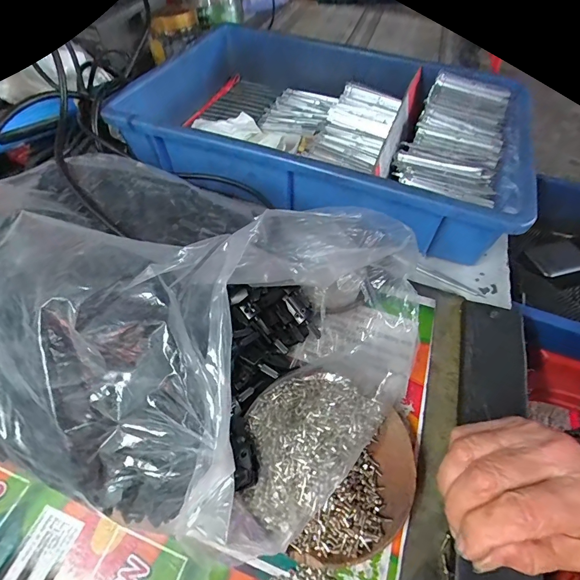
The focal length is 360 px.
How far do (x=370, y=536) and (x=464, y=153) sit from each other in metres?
0.37

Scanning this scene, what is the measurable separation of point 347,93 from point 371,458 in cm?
46.0

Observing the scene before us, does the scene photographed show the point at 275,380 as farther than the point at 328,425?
Yes

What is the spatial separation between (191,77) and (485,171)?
1.275 ft

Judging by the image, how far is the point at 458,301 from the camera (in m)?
0.34

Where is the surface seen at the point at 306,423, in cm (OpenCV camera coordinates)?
(1.1, 8.7, 23.4)

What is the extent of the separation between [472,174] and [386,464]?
0.29 metres

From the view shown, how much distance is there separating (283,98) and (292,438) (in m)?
0.50

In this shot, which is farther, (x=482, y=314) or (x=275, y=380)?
(x=482, y=314)

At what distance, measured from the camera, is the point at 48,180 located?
26.1cm

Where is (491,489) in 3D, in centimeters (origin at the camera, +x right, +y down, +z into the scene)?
(10.6, 10.5, 18.8)

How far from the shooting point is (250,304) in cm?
28.9

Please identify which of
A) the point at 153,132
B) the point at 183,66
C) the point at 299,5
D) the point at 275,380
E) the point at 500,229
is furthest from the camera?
the point at 299,5

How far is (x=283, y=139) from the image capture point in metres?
0.45

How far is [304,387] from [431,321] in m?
0.14

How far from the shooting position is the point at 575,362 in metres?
0.45

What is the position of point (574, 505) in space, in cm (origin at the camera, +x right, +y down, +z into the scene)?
(13.4, 10.2, 17.0)

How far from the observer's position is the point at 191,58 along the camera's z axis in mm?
472

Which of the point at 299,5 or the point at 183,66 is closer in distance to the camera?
the point at 183,66

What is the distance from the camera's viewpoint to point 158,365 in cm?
17.2

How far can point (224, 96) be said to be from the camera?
54.0cm

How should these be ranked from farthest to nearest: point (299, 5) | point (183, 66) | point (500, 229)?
point (299, 5) → point (183, 66) → point (500, 229)

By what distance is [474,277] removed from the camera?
0.35 meters
